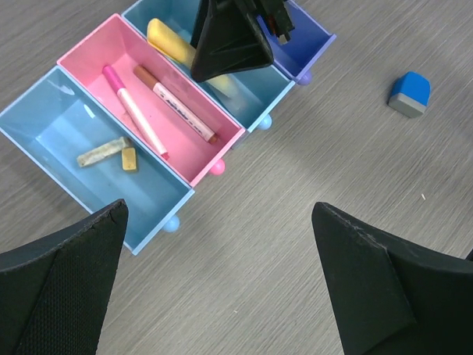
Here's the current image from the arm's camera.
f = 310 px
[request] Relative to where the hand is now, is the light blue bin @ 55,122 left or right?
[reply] Going by the photo, left.
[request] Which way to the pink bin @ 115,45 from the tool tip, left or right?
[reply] Should be left.
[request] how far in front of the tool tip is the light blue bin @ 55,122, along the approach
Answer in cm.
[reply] I'd say 16.8 cm.
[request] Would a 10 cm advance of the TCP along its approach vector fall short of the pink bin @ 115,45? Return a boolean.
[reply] True
